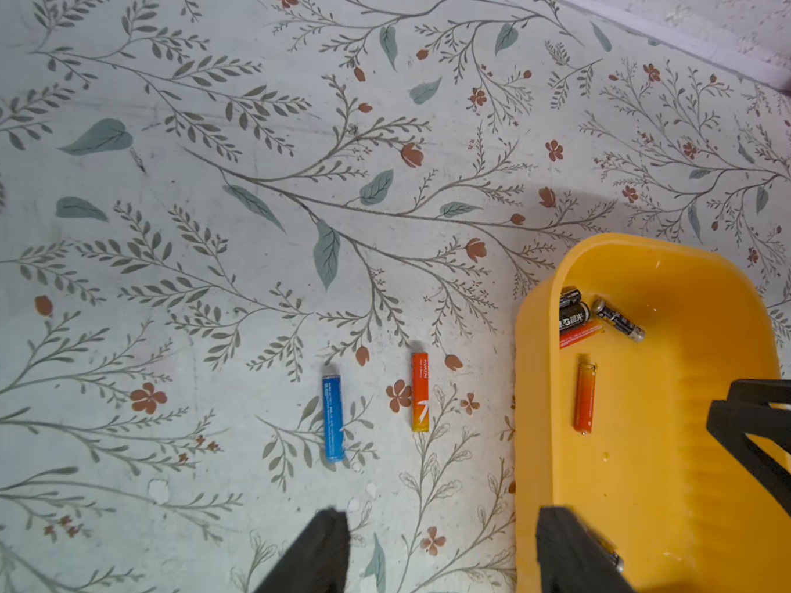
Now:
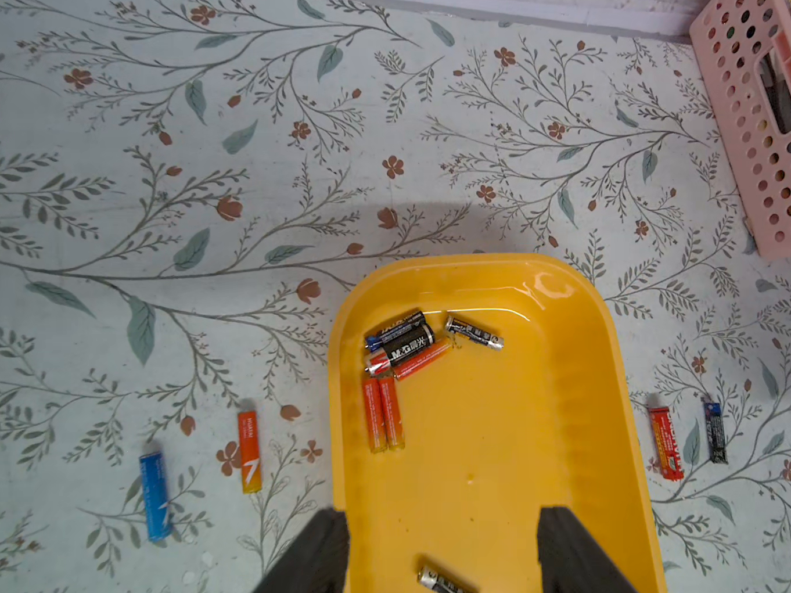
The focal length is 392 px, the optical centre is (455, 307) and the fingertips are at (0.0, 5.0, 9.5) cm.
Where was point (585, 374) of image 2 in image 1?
[714, 377]
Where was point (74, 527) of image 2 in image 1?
[252, 435]
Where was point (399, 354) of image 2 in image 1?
[562, 324]
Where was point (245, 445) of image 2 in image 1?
[419, 384]
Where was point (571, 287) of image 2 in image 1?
[739, 292]
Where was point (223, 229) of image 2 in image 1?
[406, 173]
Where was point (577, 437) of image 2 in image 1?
[700, 434]
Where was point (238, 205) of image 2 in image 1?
[420, 154]
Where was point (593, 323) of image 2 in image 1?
[752, 331]
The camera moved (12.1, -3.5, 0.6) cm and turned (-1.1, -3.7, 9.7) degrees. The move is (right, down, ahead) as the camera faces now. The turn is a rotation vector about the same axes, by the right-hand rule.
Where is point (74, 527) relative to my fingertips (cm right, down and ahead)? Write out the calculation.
Match in image 1: (252, 435)
Lens distortion: small
Corrected for the turn = (252, 435) rotated by (1.1, 3.7, -9.7) degrees = (307, 452)
Shift in x = 307 - 74 = 233 px
Pixels from centre = 307 - 455 = -148 px
Depth = (focal length * move right - pixels from centre * move ahead) / shift = (392 * 12.1 - (-148) * 0.6) / 233 = (4743.2 - (-88.8)) / 233 = 4832 / 233 = 20.7 cm
Right of the camera ≈ -20.2 cm
Down from the camera ≈ 11.0 cm
Offset = (right, down, depth) - fingertips = (-20.2, 11.0, 20.7) - (0.0, 5.0, 9.5) = (-20.2, 6.0, 11.2) cm
Is that point where the fingertips would close? no
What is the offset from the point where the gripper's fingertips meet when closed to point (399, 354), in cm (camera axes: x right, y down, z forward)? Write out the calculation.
Match in image 1: (562, 324)
Lens distortion: small
Corrected for the turn = (562, 324) rotated by (1.1, 3.7, -9.7) degrees = (590, 296)
Shift in x = 590 - 399 = 191 px
Pixels from centre = 590 - 455 = 135 px
Depth = (focal length * move right - pixels from centre * move ahead) / shift = (392 * 12.1 - 135 * 0.6) / 191 = (4743.2 - 81) / 191 = 4662.2 / 191 = 24.4 cm
Right of the camera ≈ -3.5 cm
Down from the camera ≈ 2.7 cm
Offset = (right, down, depth) - fingertips = (-3.5, 2.7, 24.4) - (0.0, 5.0, 9.5) = (-3.5, -2.3, 14.9) cm
Is that point where the fingertips would close? no
